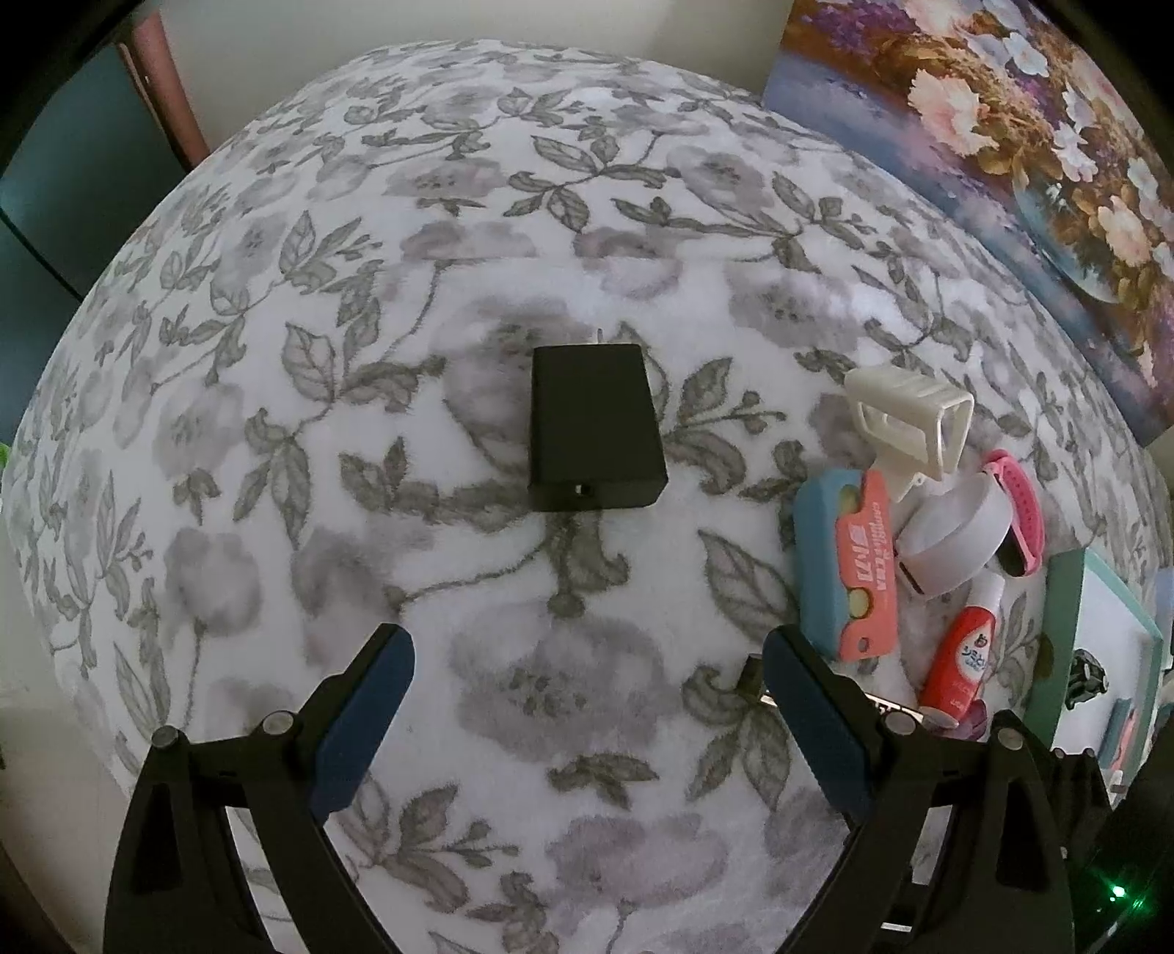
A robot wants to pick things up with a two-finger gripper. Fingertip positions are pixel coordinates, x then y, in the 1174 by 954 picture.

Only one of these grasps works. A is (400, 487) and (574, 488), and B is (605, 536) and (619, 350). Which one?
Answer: B

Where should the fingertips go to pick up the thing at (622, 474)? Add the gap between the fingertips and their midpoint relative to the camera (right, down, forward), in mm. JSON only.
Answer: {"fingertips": [[504, 436], [677, 434]], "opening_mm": 62, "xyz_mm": [2, -24, 157]}

